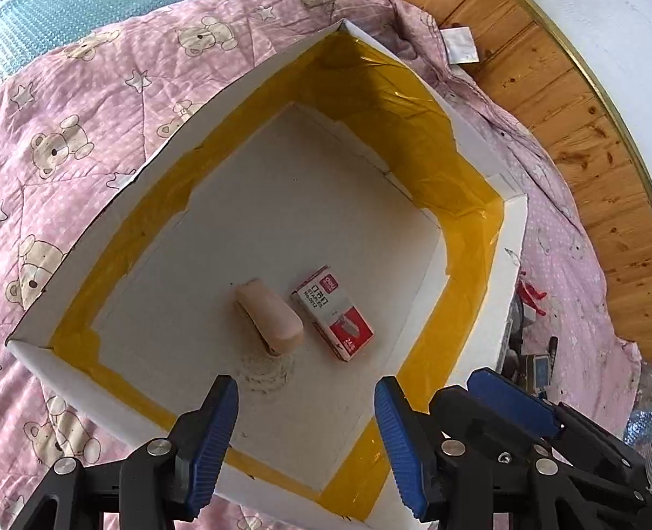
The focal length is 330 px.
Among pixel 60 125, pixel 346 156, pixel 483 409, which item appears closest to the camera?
pixel 483 409

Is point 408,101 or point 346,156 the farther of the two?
point 346,156

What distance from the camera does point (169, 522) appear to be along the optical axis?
0.048 metres

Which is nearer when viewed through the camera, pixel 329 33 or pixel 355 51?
pixel 329 33

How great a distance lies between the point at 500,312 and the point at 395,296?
0.391 ft

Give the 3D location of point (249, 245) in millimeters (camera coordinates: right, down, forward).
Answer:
(-61, -16, 260)

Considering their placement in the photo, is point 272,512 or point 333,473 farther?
point 333,473

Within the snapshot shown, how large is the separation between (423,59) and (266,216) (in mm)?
404

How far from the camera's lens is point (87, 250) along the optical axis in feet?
0.395

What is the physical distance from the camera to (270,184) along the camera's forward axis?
0.281 metres

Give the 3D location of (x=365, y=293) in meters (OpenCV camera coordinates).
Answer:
(0.035, 0.025, 0.297)

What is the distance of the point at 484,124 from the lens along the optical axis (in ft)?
1.511

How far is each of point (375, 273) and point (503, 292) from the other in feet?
0.409

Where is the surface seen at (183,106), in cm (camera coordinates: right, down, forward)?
(-12.9, -15.2, 26.4)

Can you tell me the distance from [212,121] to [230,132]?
0.146 feet

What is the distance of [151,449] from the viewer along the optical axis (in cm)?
6.7

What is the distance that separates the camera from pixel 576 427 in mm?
120

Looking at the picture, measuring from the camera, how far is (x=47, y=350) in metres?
0.114

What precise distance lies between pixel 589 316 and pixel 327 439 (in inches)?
23.91

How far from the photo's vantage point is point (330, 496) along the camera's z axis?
20.9cm

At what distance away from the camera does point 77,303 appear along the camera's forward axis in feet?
0.451

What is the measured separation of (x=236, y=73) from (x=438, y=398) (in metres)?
0.333

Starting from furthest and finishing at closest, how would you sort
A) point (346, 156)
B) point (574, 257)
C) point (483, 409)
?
point (574, 257) > point (346, 156) > point (483, 409)
